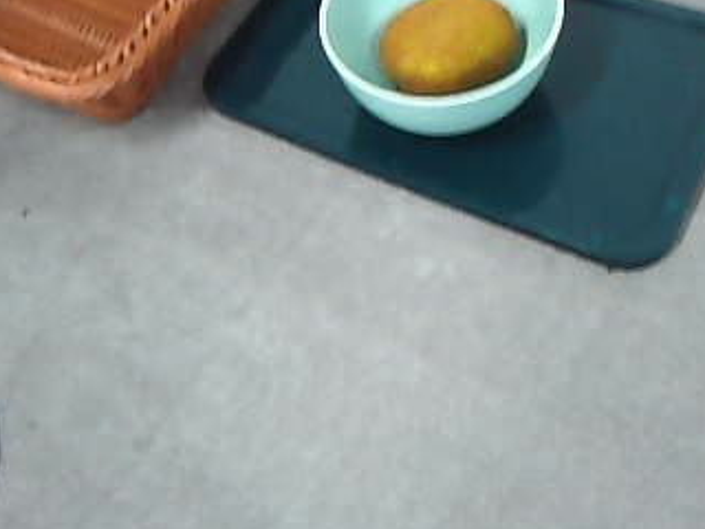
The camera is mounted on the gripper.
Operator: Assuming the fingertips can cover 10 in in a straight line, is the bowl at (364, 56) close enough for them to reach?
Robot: Nope.
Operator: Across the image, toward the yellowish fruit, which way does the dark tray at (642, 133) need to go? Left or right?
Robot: left
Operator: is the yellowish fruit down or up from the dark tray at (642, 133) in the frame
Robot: up
